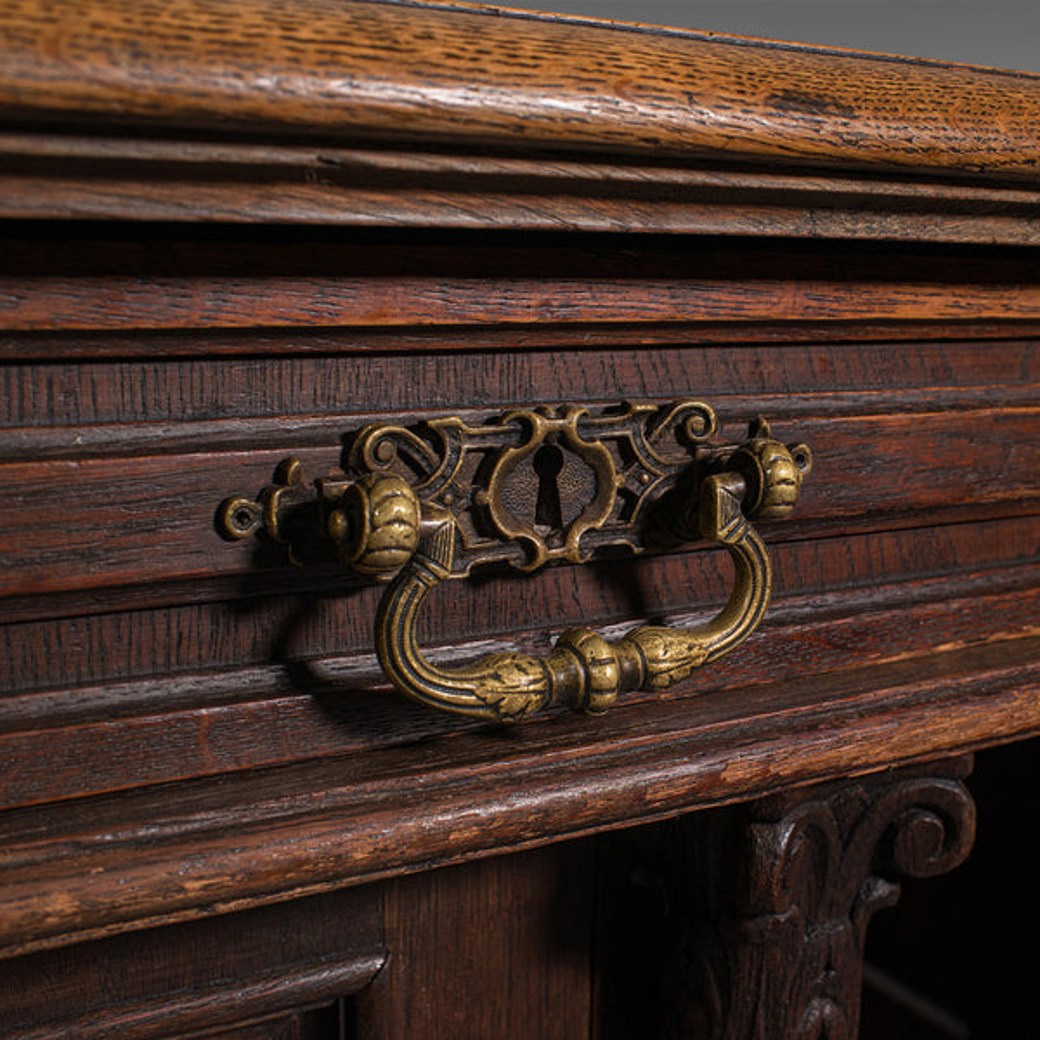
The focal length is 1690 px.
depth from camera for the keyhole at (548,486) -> Depth: 42 cm.
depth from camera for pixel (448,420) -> Depth: 41 cm.
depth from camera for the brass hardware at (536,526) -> Depth: 43 cm.
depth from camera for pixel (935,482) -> Depth: 48 cm.
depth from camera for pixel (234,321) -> Depth: 38 cm.
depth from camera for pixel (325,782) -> Depth: 41 cm.
